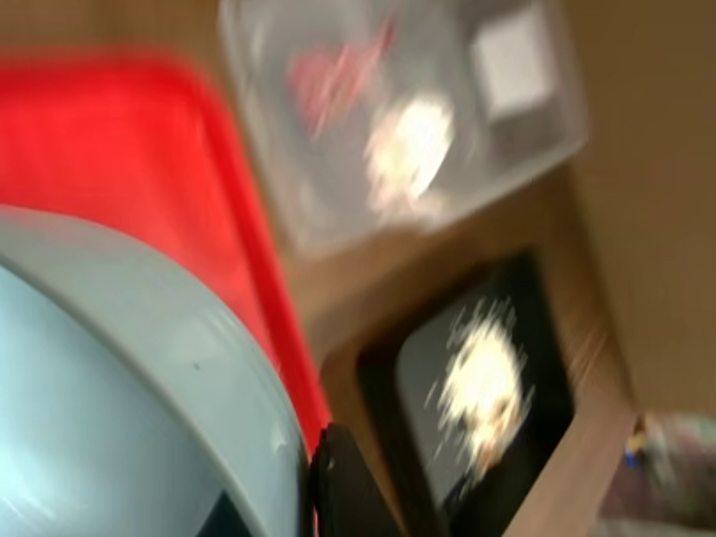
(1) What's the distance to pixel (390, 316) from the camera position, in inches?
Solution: 18.1 in.
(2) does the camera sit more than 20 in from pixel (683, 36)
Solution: Yes.
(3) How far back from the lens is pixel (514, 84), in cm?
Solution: 57.2 cm.
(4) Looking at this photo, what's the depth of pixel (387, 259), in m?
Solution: 0.465 m.
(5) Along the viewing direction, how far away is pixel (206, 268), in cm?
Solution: 32.8 cm.
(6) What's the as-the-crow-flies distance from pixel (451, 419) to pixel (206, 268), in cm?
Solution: 26.9 cm.
